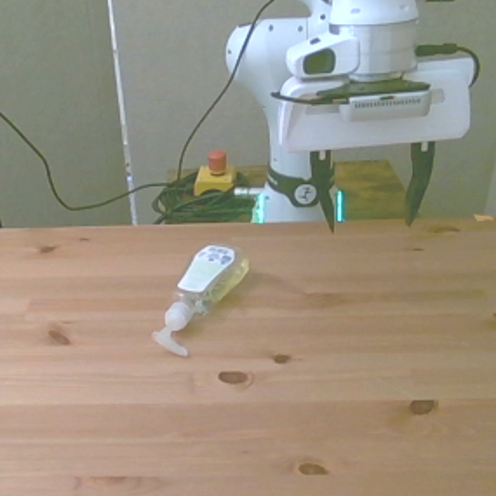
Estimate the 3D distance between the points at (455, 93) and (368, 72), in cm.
10.0
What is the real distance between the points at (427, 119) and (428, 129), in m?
0.011
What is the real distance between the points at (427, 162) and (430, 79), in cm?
9.0
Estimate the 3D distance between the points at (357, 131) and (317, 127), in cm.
4.2
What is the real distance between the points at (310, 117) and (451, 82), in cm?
14.2
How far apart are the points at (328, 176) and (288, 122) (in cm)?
7.9
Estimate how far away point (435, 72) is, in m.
0.679
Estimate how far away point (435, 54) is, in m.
0.683
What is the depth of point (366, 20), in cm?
63.7
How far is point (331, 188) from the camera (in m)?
0.746
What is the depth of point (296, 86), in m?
0.682
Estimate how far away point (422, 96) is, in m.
0.692
